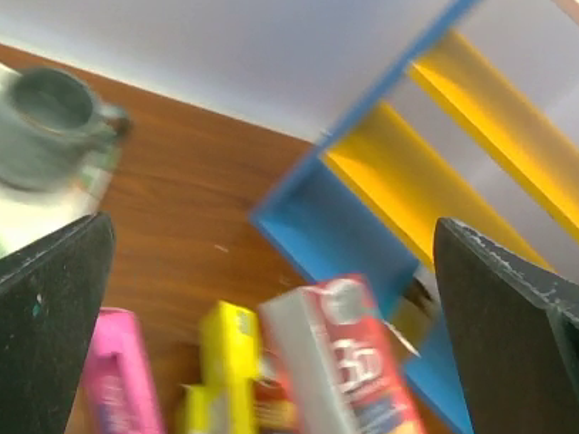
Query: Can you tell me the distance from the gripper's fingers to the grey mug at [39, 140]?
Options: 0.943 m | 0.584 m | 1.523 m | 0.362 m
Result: 0.362 m
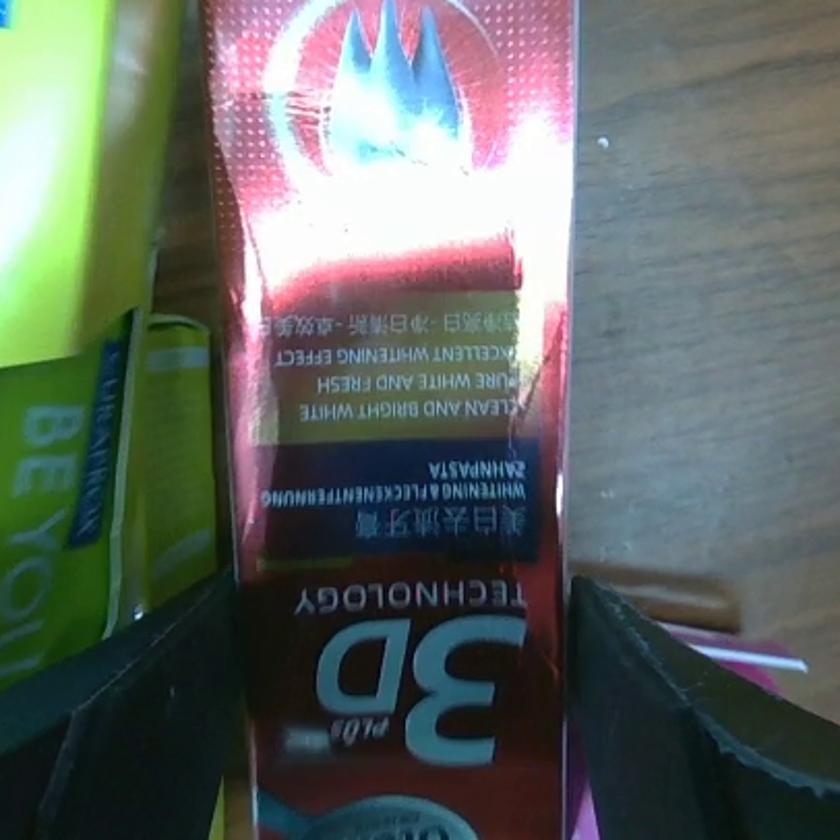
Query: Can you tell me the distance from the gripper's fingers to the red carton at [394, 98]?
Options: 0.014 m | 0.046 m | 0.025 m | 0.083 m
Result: 0.083 m
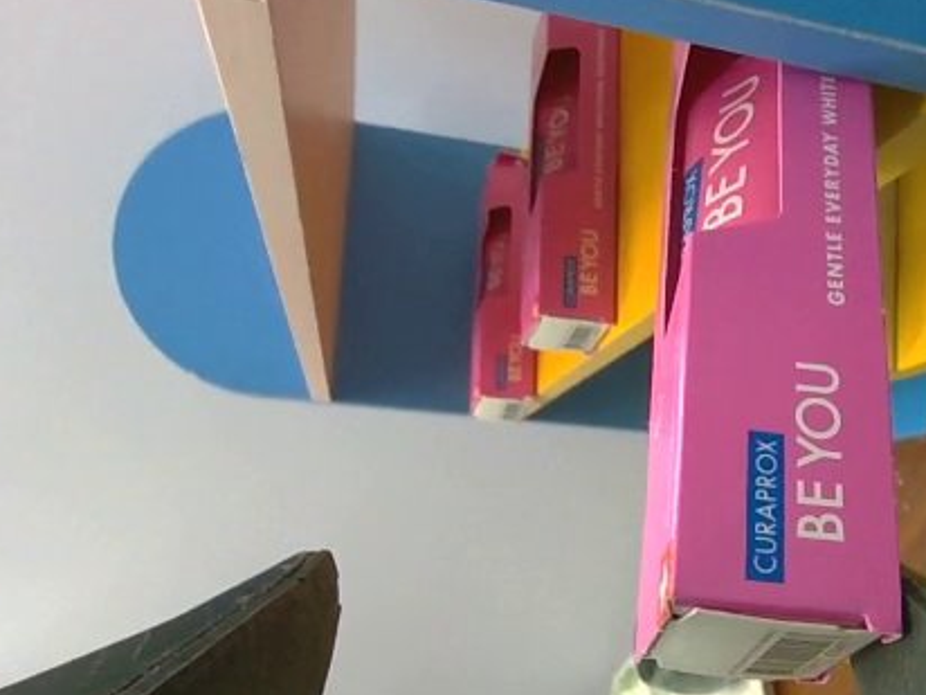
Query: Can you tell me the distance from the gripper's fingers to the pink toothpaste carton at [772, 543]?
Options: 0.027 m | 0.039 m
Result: 0.039 m
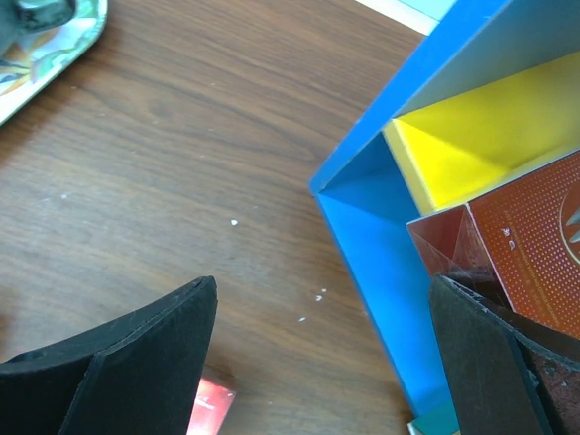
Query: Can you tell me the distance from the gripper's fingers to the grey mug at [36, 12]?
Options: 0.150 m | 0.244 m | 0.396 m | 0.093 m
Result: 0.244 m
